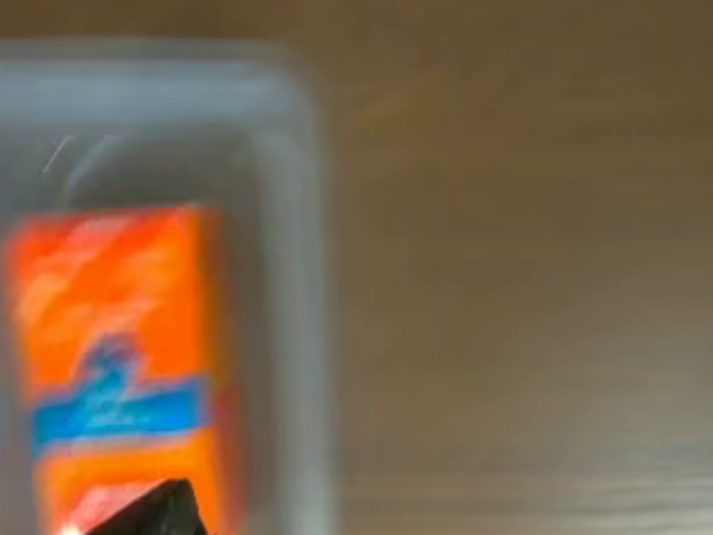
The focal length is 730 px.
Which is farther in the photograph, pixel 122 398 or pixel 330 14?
pixel 330 14

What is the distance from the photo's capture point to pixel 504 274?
0.33m

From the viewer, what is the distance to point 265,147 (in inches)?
13.02

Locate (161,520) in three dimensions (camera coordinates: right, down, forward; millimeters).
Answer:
(-22, 29, 89)

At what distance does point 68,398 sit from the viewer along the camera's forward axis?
29.9 centimetres

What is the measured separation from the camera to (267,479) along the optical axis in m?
0.35

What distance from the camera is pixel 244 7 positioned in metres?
0.33

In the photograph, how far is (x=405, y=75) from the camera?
0.32 meters

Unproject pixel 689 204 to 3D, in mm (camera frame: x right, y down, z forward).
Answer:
(153, -29, 318)

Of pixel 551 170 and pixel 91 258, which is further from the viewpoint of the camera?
pixel 551 170

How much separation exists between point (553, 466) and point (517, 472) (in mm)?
17

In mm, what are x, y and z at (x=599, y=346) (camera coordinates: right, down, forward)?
(112, 37, 328)

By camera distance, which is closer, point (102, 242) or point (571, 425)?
point (102, 242)

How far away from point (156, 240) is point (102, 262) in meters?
0.02

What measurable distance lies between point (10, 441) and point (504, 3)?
0.971 feet

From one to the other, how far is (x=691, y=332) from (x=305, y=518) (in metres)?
0.20

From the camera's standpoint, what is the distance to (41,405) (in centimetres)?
30.0

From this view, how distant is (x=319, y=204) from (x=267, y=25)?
81mm

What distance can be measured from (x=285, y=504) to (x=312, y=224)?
129mm

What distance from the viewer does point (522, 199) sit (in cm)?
32.4

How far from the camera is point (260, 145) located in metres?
0.33
